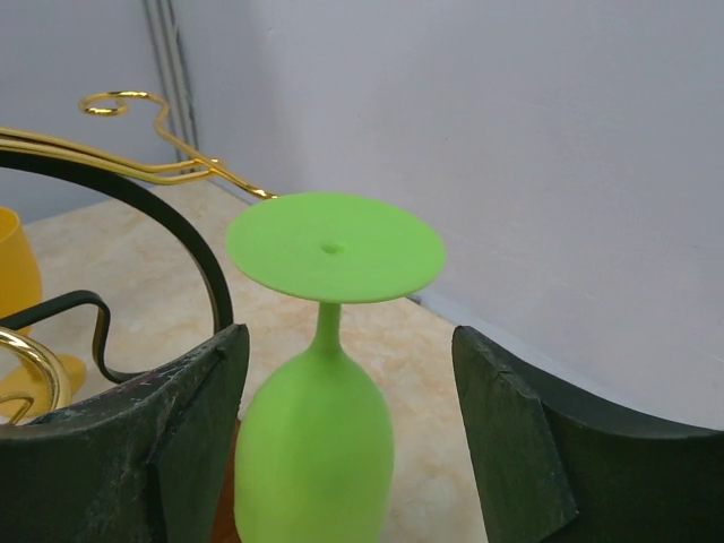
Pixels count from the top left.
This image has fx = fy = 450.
How far are the pincers' tips from the stem near x=325, y=342?
3.4 cm.

